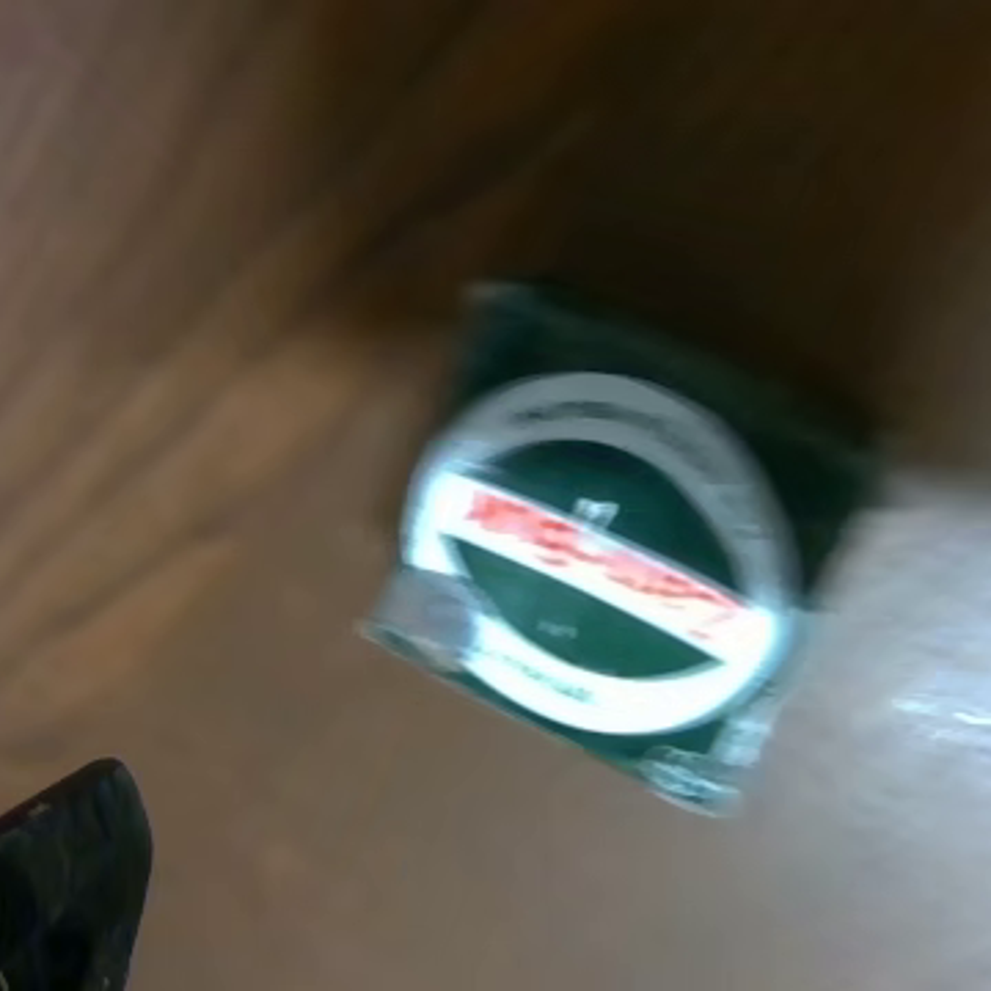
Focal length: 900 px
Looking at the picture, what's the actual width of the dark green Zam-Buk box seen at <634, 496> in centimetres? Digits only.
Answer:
6.1
